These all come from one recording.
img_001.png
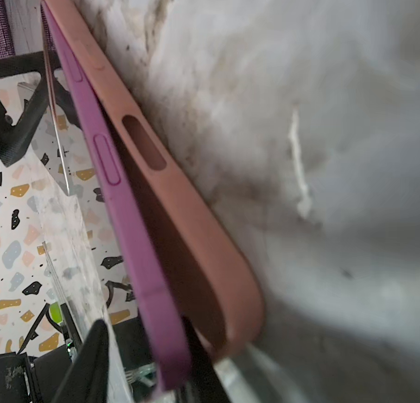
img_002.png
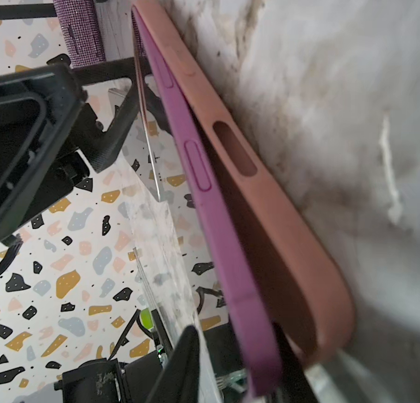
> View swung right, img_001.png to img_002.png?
No
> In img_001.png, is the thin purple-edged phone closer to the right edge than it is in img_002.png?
No
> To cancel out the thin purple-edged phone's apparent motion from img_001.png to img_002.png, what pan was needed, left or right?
Right
